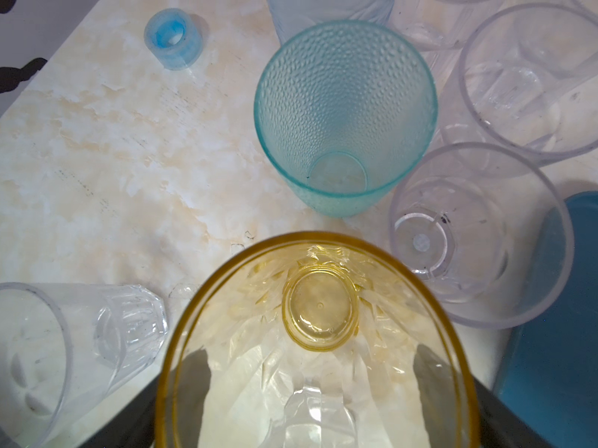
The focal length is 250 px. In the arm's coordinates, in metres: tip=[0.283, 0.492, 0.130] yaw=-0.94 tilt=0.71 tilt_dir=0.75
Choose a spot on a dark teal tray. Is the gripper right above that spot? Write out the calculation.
Dark teal tray: at (590, 375)
Going straight down, the gripper lands at: (324, 313)
Gap right in the image ≈ 0.185 m
Gap up in the image ≈ -0.037 m
Image right, in the arm's axes = (cos(yaw), sin(yaw)) = (cos(-0.94), sin(-0.94)) = (0.590, -0.808)
Image up, in the arm's axes = (-sin(yaw), cos(yaw)) = (0.808, 0.590)
Move = gap right × image right + gap up × image up = 0.185 × (0.590, -0.808) + (-0.037) × (0.808, 0.590) = (0.079, -0.171) m
New position = tip + move = (0.283, 0.492) + (0.079, -0.171) = (0.362, 0.321) m
Length of the move = √(0.079² + (-0.171)²) = 0.188 m
Lined up (within 0.02 m)? 0.188 ≥ 0.02, so no
